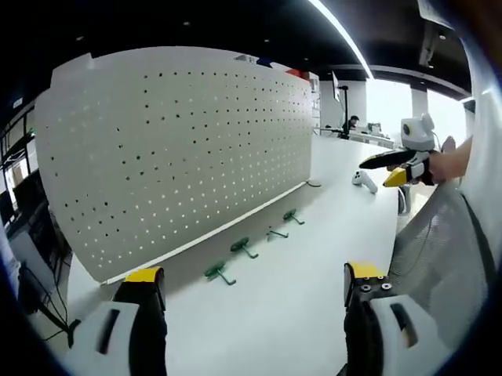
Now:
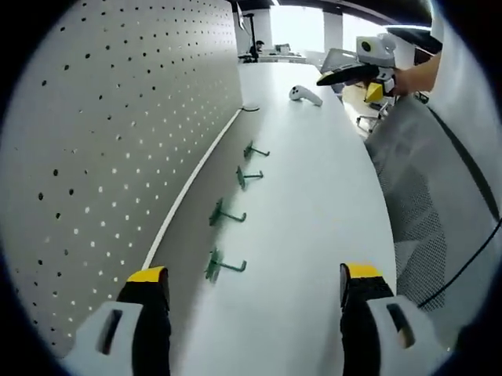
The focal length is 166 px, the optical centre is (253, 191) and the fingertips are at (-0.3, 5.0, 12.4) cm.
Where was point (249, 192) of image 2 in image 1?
[270, 243]
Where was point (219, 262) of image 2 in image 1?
[220, 273]
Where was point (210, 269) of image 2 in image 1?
[211, 273]
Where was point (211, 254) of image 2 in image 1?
[218, 265]
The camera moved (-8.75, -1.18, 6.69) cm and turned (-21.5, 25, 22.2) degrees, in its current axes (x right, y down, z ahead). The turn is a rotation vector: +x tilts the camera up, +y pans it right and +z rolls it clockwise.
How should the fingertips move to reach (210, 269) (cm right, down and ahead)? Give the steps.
Match in image 1: (211, 273)
Lens distortion: too large to triangulate
Estimated depth ≈ 18.1 cm
Right of the camera ≈ -5.2 cm
Down from the camera ≈ 9.5 cm
Offset = (right, down, depth) - fingertips = (-5.2, 9.5, 18.1) - (-0.3, 5.0, 12.4) = (-4.9, 4.5, 5.7) cm
Would closing now pinch that exact spot? no
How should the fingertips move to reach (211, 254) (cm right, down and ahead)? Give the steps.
Match in image 1: (218, 265)
Lens distortion: too large to triangulate
Estimated depth ≈ 19.0 cm
Right of the camera ≈ -5.2 cm
Down from the camera ≈ 7.9 cm
Offset = (right, down, depth) - fingertips = (-5.2, 7.9, 19.0) - (-0.3, 5.0, 12.4) = (-4.9, 2.9, 6.6) cm
Would closing now pinch that exact spot? no
